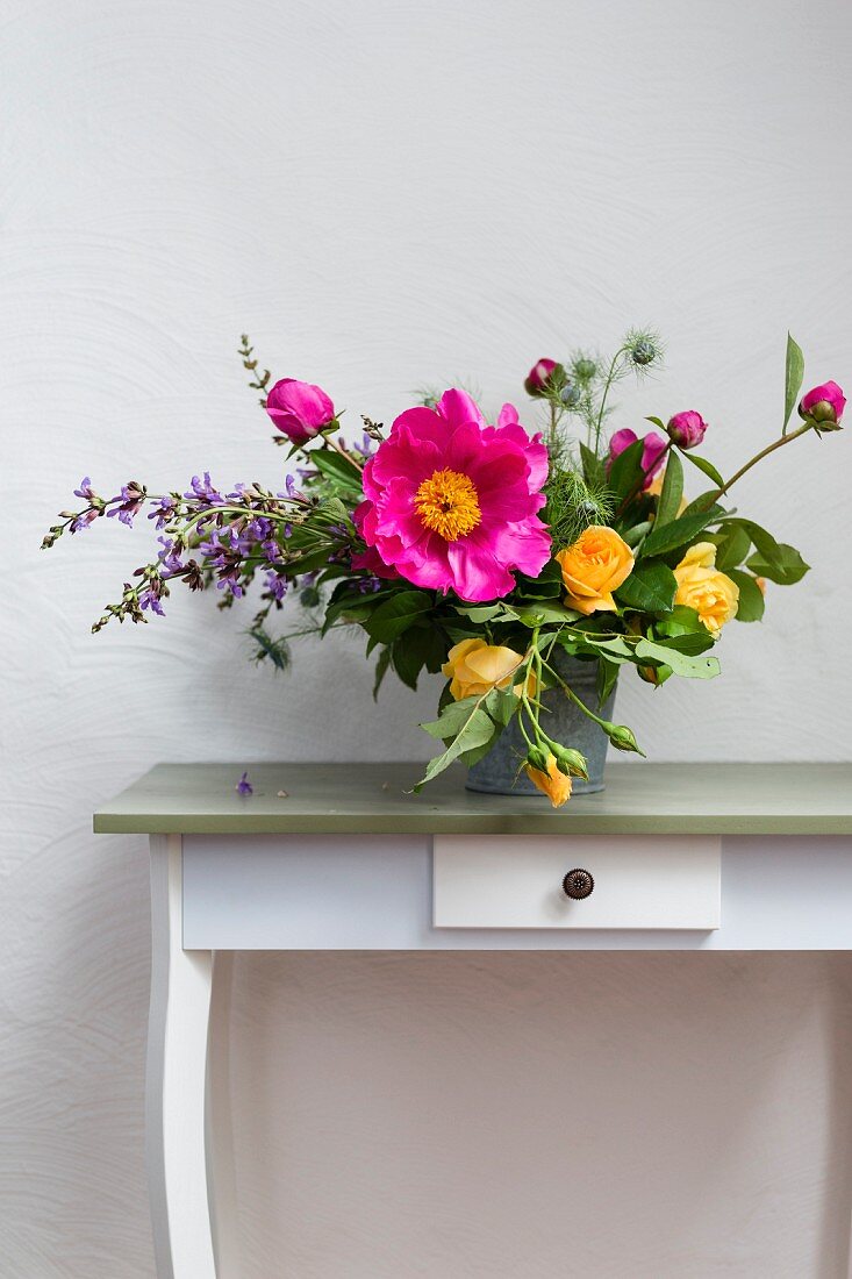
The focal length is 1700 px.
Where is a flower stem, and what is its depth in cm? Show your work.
Pixel: (757, 461)
Edge pixels: (707, 500), (809, 422)
Apparent size = √((809 - 707)² + (500 - 422)²) = 128 px
Physical size ≈ 10.0 cm
Distance = focal length · physical size / apparent size = 1700 · 10.0 / 128 = 132.8 cm
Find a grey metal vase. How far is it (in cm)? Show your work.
Pixel: (558, 729)
Edge pixels: (486, 793), (613, 688)
Apparent size = √((613 - 486)² + (793 - 688)²) = 165 px
Physical size ≈ 13.1 cm
Distance = focal length · physical size / apparent size = 1700 · 13.1 / 165 = 135.0 cm
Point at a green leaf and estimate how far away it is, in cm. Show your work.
Pixel: (792, 378)
Edge pixels: (786, 434), (790, 334)
Apparent size = √((790 - 786)² + (434 - 334)²) = 100 px
Physical size ≈ 7.8 cm
Distance = focal length · physical size / apparent size = 1700 · 7.8 / 100 = 132.6 cm
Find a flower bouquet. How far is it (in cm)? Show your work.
Pixel: (485, 555)
Edge pixels: (43, 542), (804, 567)
Apparent size = √((804 - 43)² + (567 - 542)²) = 761 px
Physical size ≈ 58.5 cm
Distance = focal length · physical size / apparent size = 1700 · 58.5 / 761 = 130.7 cm
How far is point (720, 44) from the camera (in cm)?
159.5
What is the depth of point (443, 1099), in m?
1.586
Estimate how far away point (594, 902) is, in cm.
128.9
